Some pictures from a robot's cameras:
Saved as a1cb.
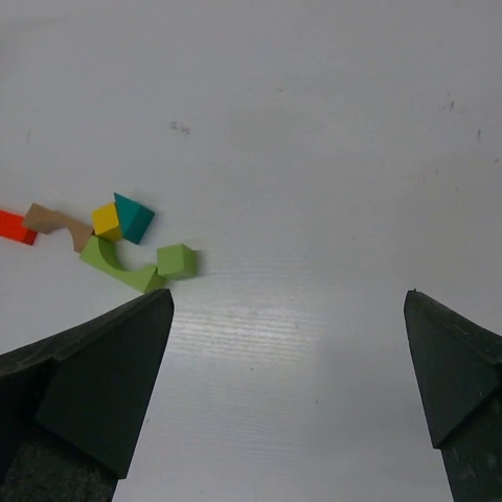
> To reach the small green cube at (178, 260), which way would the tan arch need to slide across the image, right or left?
Right.
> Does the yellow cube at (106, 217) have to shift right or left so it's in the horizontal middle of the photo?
Right.
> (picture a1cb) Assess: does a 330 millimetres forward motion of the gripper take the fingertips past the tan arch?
Yep.
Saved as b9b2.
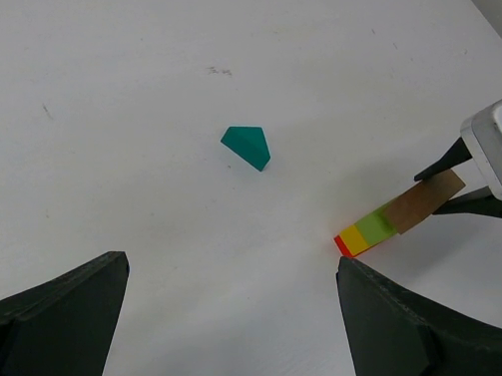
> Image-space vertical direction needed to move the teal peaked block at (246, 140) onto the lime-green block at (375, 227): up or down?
Down.
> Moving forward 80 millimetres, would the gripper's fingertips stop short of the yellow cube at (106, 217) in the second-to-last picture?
Yep.
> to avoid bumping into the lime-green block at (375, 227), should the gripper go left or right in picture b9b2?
Left.
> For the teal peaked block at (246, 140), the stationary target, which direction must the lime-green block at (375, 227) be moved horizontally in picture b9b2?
Left.
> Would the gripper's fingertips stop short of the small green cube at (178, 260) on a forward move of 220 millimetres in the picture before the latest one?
Nope.
